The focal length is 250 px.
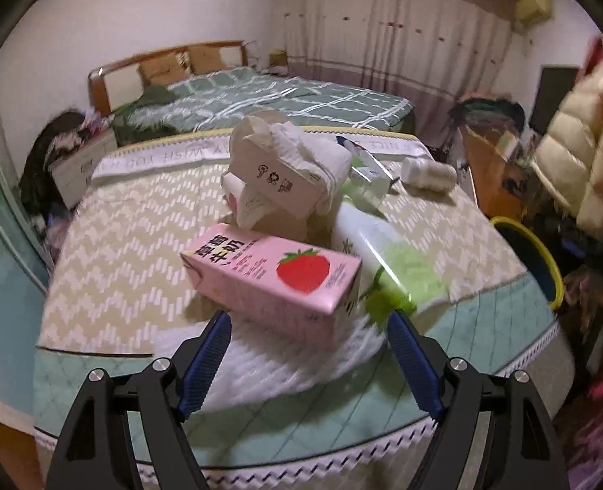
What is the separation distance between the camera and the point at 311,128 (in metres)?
0.412

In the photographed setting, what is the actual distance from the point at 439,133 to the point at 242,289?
122.31 inches

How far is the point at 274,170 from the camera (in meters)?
0.174

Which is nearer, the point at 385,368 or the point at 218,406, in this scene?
the point at 218,406

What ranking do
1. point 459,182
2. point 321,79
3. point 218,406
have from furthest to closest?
1. point 321,79
2. point 459,182
3. point 218,406

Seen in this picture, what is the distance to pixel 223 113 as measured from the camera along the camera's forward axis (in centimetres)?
105.0

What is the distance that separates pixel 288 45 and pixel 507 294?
3688 millimetres

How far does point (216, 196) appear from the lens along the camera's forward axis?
0.283 metres

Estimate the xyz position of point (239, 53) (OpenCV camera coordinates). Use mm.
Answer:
(-755, -2327, 2240)

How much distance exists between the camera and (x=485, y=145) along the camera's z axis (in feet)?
4.363

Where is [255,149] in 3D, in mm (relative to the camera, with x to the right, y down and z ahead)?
(-34, -70, 170)

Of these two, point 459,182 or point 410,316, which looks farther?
point 459,182

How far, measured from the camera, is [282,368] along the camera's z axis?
13.1 cm

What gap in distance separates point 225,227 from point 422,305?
15.4 centimetres

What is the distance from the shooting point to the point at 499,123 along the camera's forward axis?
137.6 centimetres

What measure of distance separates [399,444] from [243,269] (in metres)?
0.160

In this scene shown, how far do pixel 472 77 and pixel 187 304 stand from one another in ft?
10.907

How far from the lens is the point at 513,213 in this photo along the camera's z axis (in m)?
0.685

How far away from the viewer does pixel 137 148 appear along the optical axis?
34.3 cm

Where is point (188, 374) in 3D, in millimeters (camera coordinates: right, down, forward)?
(-36, 40, 64)

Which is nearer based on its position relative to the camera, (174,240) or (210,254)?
(210,254)

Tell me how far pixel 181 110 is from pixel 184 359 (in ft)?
4.967

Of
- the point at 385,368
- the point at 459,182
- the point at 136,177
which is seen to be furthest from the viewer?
the point at 459,182
